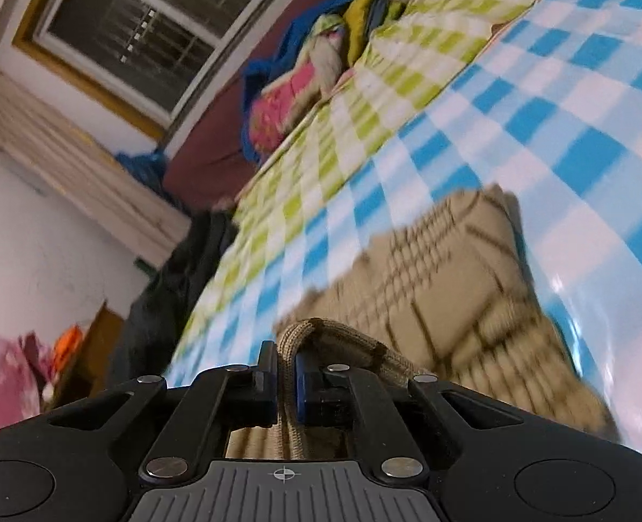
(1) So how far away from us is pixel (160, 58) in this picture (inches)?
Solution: About 88.2 inches
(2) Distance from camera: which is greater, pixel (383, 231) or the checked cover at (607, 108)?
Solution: Pixel (383, 231)
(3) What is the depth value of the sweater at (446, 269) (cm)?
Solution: About 29.9 centimeters
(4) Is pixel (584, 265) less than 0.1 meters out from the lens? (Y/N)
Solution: N
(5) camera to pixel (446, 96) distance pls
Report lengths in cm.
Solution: About 52.9 centimeters
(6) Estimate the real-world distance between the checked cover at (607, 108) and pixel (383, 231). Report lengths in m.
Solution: About 0.269 meters
